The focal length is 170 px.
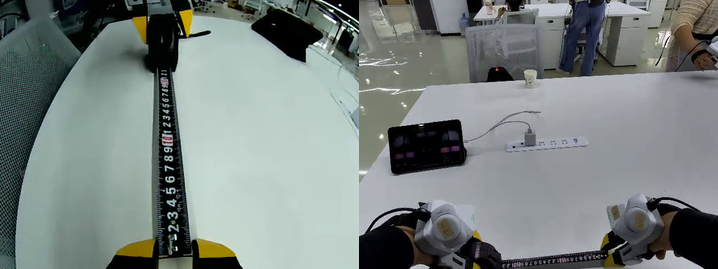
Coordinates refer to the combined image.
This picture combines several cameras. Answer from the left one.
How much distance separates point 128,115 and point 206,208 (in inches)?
5.31

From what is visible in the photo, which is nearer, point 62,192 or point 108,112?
point 62,192

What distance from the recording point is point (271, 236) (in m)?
0.117

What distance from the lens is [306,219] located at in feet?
0.406

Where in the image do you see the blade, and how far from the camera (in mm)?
[168,153], 158 mm

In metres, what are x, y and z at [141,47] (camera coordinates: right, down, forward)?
(-0.077, -0.186, 0.318)

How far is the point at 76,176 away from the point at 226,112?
185mm

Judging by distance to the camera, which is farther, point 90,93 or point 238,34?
point 238,34

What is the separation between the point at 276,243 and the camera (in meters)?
0.113

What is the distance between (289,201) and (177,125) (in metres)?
0.144

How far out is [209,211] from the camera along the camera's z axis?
13.3 centimetres

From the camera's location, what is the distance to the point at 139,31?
0.221m

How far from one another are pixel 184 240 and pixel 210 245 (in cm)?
2.6

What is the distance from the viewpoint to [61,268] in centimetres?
8.9

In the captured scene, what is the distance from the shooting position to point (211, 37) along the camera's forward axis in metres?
0.358

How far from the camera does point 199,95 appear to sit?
0.219 m

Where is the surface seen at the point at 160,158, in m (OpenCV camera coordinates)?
(-0.017, 0.022, 0.154)

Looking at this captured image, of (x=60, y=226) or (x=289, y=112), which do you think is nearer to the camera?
(x=60, y=226)
